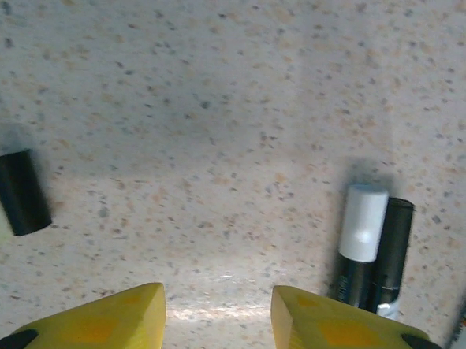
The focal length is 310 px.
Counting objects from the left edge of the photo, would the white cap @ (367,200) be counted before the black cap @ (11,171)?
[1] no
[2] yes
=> 1
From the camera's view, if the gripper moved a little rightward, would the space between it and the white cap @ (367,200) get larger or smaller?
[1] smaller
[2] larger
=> 1
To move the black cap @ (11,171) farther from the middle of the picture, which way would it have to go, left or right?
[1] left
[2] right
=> 1
